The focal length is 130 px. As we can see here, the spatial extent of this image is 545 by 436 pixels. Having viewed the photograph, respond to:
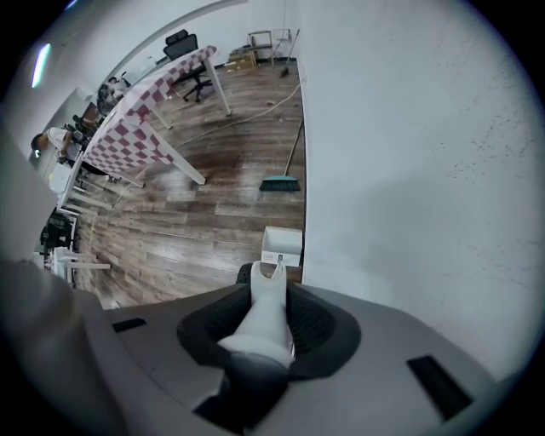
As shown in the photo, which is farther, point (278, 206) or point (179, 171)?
point (179, 171)

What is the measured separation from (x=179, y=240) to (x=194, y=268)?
267mm

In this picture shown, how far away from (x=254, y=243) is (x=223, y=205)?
0.372 meters

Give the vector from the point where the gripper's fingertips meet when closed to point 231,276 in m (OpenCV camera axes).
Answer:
(-0.271, 0.327, 0.715)

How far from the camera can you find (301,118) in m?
1.056

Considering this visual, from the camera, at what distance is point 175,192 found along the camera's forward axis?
1.003 meters

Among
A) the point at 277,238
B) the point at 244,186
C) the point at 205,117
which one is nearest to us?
the point at 277,238

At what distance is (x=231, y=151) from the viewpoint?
1.032 meters

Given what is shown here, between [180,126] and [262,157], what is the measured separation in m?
1.329

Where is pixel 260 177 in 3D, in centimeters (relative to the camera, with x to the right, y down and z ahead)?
(-8.8, -33.1, 94.9)

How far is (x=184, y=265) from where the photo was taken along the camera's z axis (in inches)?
33.83

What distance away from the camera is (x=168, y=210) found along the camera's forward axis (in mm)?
972

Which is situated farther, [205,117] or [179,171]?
[205,117]

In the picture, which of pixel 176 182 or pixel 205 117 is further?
pixel 205 117

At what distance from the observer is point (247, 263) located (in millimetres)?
834

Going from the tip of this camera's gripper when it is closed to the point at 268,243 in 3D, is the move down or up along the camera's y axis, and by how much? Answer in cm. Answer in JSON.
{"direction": "down", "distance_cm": 9.0}

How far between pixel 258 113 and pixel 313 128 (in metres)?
0.840

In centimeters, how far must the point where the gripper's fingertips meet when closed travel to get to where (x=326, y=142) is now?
58.3

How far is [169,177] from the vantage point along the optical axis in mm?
1052

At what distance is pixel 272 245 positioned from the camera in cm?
81.0

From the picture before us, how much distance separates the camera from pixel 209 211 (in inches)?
36.63

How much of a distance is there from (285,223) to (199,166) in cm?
92.5

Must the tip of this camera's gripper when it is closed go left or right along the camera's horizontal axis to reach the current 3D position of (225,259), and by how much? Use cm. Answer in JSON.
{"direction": "left", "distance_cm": 31.6}

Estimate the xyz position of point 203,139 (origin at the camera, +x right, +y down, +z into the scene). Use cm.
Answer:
(-71.0, -84.7, 111.0)

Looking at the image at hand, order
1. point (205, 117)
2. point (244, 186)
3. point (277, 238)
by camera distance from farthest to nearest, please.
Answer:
1. point (205, 117)
2. point (244, 186)
3. point (277, 238)

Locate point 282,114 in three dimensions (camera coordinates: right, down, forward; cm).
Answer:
(10.7, -108.1, 108.6)

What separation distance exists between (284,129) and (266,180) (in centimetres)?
57.7
